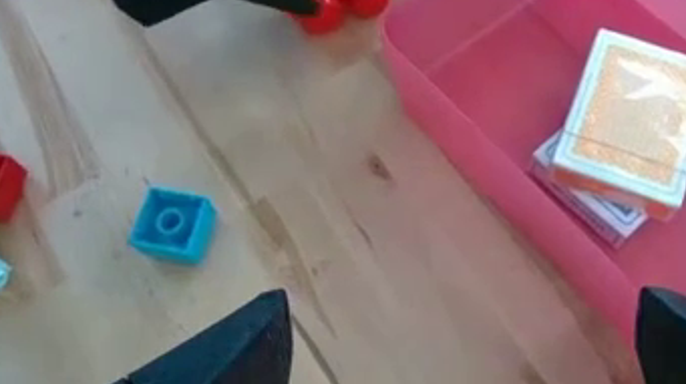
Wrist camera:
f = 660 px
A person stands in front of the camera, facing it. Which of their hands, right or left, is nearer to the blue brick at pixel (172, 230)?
Right.
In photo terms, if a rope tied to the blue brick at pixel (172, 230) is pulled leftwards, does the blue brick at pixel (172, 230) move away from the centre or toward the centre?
Away from the centre.
